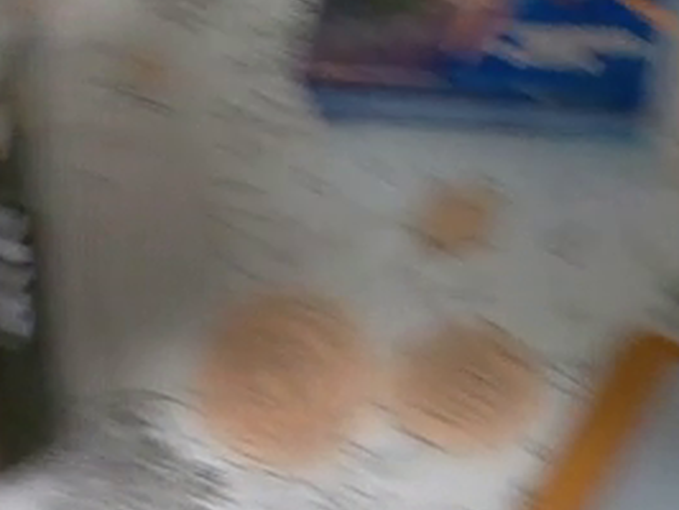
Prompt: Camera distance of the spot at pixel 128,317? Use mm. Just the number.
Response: 244

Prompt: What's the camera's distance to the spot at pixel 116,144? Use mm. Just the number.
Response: 258

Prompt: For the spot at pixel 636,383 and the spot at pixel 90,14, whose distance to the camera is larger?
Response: spot at pixel 90,14

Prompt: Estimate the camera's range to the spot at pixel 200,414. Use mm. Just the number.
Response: 234

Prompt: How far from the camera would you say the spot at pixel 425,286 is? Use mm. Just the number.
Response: 230

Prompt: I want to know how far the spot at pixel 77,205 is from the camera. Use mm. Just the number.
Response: 256

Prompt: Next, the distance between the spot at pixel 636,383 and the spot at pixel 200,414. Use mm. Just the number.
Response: 96

